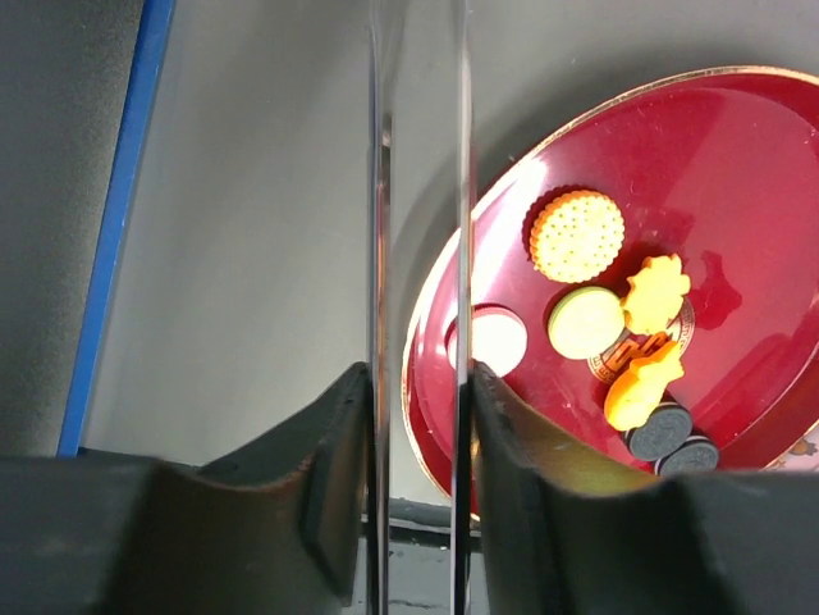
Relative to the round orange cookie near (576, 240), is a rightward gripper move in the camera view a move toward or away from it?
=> toward
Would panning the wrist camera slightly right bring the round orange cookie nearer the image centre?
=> yes
